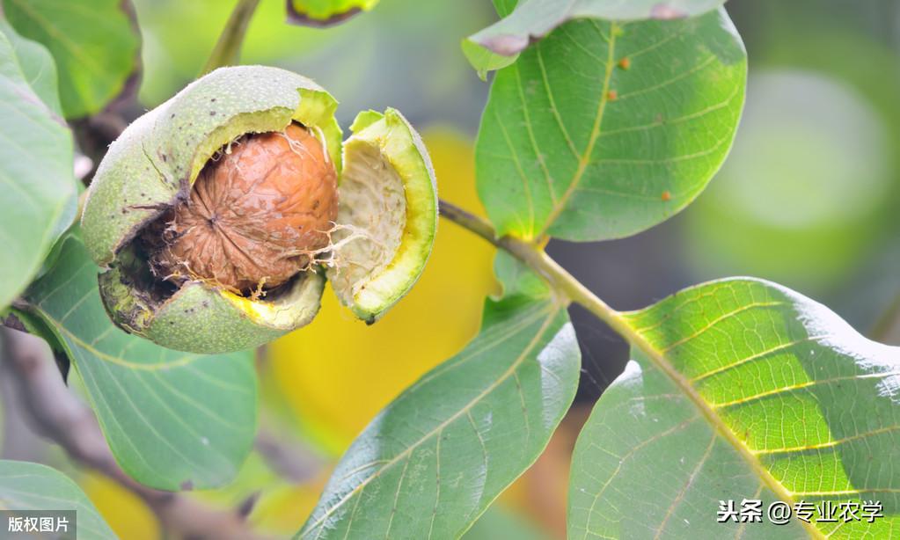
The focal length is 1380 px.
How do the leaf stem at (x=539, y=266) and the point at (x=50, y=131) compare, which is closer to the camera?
point at (x=50, y=131)
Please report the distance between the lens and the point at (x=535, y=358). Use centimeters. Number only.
26.0
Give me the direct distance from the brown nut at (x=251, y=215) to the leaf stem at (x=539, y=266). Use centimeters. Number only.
6.2
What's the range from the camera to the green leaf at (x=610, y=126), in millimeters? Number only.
266
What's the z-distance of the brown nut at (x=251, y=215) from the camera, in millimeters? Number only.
243
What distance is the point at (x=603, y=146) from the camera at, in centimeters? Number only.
26.9
